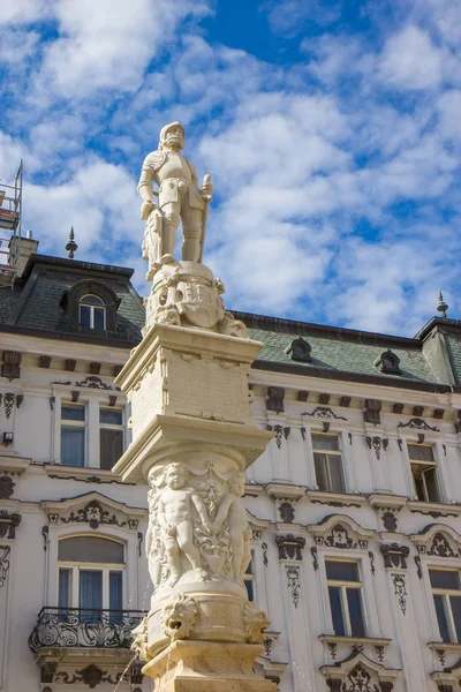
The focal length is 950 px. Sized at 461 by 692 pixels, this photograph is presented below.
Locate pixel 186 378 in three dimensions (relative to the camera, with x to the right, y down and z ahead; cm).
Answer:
(-43, 32, 926)

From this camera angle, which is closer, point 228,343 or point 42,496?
point 228,343

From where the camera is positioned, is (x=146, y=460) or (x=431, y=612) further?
(x=431, y=612)

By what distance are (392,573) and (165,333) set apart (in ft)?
47.0

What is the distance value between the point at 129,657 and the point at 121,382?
9770 millimetres

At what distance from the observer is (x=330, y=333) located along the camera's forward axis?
2670 cm

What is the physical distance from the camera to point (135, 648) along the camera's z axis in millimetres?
8625

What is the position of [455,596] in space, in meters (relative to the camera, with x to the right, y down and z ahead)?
(5.31, 5.91, 22.38)

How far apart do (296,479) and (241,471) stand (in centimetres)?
1328

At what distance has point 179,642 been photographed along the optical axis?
307 inches

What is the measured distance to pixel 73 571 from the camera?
63.8 ft

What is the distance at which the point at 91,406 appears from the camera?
21375 millimetres

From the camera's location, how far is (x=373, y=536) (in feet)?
72.6

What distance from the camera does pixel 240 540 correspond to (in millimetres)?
8656

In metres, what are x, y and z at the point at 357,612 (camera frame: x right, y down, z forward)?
(2.86, 5.99, 21.30)

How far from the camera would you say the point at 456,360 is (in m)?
26.5

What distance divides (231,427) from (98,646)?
1077 centimetres

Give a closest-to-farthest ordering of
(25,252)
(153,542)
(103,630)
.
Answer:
1. (153,542)
2. (103,630)
3. (25,252)

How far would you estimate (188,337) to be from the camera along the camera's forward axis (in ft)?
30.8

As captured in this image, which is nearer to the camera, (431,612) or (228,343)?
(228,343)

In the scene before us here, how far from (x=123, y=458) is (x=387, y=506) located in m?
14.3

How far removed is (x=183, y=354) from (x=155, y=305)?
84cm

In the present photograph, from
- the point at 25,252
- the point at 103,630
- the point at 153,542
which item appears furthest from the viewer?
the point at 25,252
